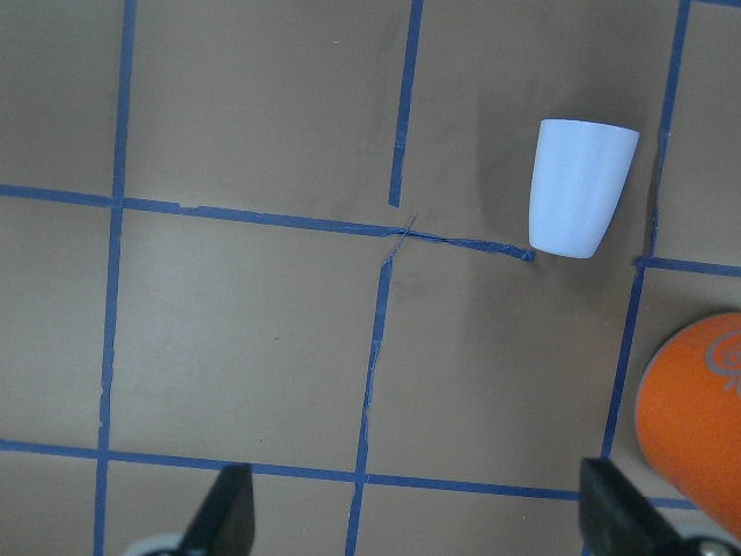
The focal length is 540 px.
Input: If you want to line up with the cup located at [582, 156], is it a left or a right move?
Output: right
Input: What's the forward offset of the cup located at [582, 156] from the fingertips along the tool axis?
Output: 27.6cm
